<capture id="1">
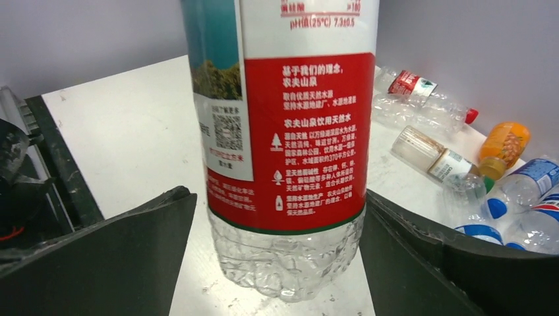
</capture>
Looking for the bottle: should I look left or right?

Right.

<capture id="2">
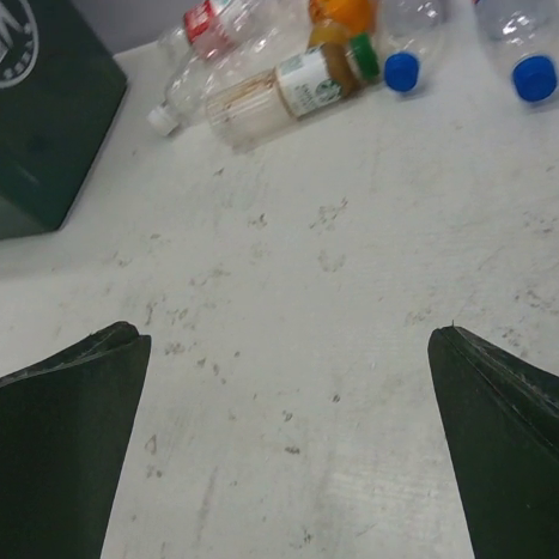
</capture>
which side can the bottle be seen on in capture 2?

Right.

